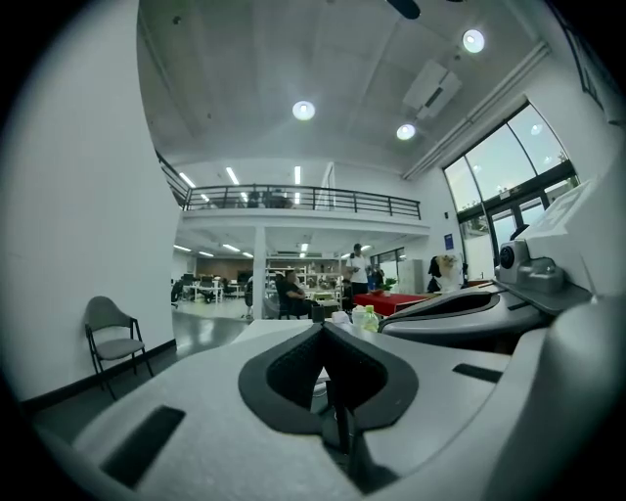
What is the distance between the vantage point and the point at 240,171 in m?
4.889

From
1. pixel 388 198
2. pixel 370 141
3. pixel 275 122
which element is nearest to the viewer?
pixel 275 122

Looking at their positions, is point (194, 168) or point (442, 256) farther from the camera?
point (194, 168)

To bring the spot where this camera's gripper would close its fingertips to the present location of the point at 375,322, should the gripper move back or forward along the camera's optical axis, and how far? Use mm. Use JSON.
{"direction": "forward", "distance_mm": 389}

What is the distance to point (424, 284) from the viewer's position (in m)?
4.468

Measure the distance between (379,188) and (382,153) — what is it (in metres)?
1.236

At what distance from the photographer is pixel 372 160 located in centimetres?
457.2

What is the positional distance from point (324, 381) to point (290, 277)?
253.5 centimetres

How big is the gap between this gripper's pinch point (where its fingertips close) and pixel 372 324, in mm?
484

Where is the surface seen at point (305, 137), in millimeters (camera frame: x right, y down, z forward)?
(-353, -3424, 3850)

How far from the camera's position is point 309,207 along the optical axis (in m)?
4.337

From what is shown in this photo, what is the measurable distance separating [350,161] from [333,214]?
239.6 cm

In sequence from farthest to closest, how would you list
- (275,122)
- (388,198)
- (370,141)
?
(388,198), (370,141), (275,122)

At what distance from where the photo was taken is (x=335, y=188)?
449.1 cm

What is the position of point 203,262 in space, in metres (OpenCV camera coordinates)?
(-4.768, 0.527, 5.339)

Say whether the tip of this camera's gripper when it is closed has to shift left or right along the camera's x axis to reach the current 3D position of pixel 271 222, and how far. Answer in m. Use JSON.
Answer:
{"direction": "left", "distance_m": 1.165}

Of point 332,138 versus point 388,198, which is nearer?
point 332,138

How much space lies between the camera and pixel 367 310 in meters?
0.530

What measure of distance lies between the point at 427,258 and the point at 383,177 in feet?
10.845

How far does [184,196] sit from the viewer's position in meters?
3.314

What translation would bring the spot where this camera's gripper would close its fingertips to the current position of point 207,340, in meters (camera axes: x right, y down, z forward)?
(-1.748, 1.377, 1.715)

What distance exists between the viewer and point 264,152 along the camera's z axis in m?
4.113

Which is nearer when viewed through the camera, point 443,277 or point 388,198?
point 443,277

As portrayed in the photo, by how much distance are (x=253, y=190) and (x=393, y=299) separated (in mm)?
4504

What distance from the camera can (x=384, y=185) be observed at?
4.775 meters

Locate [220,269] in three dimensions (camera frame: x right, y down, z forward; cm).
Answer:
(-400.4, 80.3, 547.6)

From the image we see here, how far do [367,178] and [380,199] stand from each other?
892 mm
